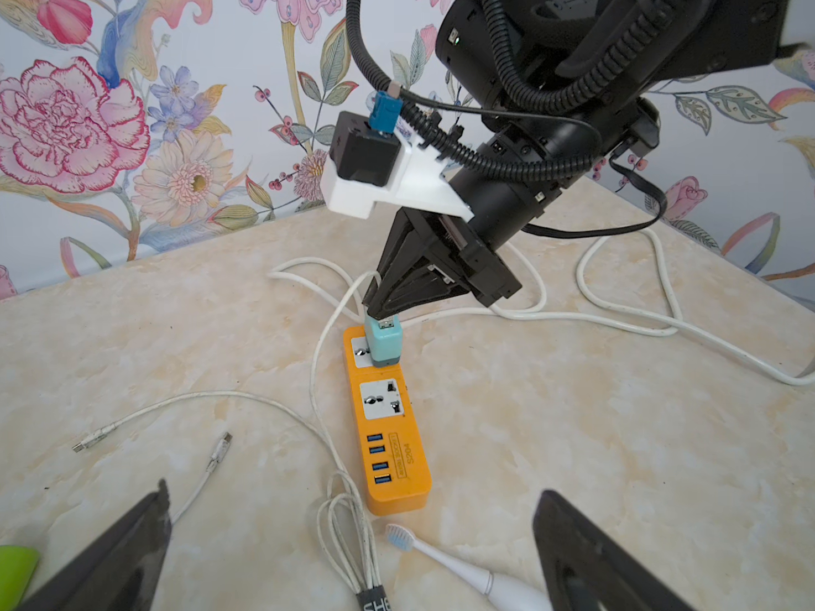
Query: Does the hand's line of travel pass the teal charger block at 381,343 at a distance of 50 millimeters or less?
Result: no
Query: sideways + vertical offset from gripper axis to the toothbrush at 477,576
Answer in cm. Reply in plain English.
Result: The in-plane displacement from the gripper axis to the toothbrush at 477,576 amounts to 8.7 centimeters to the right and 19.2 centimeters down.
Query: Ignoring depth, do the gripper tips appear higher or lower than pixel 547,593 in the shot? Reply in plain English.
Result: The gripper tips are higher in the shot.
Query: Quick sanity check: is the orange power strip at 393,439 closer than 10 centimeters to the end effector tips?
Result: no
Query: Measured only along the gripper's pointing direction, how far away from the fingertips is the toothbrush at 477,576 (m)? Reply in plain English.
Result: Only counting the approach direction, the toothbrush at 477,576 is forward of the fingertip plane by 0.090 meters.
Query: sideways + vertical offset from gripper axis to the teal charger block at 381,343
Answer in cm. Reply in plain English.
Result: To center the teal charger block at 381,343 on the tool axis, the gripper moves 2.4 centimeters to the right and 8.5 centimeters down.
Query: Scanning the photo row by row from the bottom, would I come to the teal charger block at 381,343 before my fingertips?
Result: No.
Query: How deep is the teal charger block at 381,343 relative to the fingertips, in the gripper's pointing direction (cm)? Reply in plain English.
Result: In the gripper's forward direction, the gap from the tips to the teal charger block at 381,343 measures 20.8 centimeters.
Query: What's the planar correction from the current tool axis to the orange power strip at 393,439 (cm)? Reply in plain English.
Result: To line the gripper up with the orange power strip at 393,439 in its own frame, it should move 3.2 centimeters to the right and 13.8 centimeters down.
